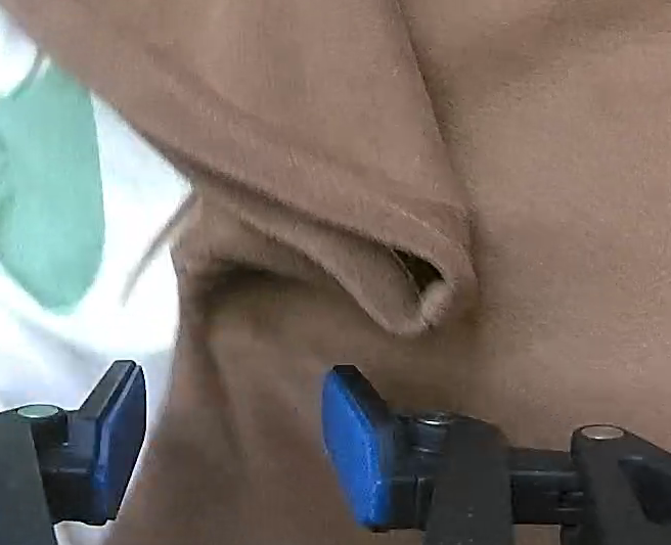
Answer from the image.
camera range to the surface at 196,258: 17.1 cm
proximity winner the surface at 17,227 vs the surface at 412,56: the surface at 412,56
depth to the surface at 106,357: 18.9 cm
